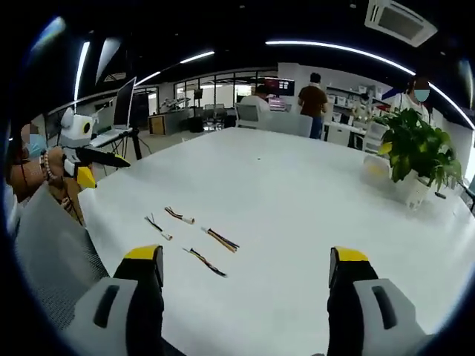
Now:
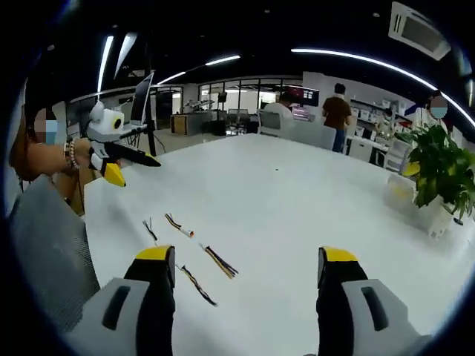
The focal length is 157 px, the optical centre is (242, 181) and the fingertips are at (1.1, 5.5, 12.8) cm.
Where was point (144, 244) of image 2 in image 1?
[149, 237]
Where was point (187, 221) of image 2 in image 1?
[187, 210]
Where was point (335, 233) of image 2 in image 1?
[320, 213]
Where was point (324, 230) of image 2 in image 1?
[310, 209]
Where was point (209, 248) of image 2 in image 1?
[211, 230]
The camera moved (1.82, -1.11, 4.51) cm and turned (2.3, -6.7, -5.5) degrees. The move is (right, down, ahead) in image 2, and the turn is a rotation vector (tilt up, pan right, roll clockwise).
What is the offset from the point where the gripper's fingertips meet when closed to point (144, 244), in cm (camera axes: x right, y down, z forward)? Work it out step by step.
Match in image 1: (149, 237)
Lens distortion: too large to triangulate
Depth by eye ≈ 22.6 cm
Right of the camera ≈ -17.8 cm
Down from the camera ≈ 11.4 cm
Offset = (right, down, depth) − fingertips = (-17.8, 11.4, 22.6) − (1.1, 5.5, 12.8) = (-18.9, 5.9, 9.8) cm
Between the fingers? no
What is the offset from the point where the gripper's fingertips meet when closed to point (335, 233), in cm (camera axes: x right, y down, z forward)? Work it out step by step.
Match in image 1: (320, 213)
Lens distortion: too large to triangulate
Depth by eye ≈ 27.1 cm
Right of the camera ≈ 19.0 cm
Down from the camera ≈ 10.9 cm
Offset = (right, down, depth) − fingertips = (19.0, 10.9, 27.1) − (1.1, 5.5, 12.8) = (17.9, 5.4, 14.3) cm
Between the fingers? no
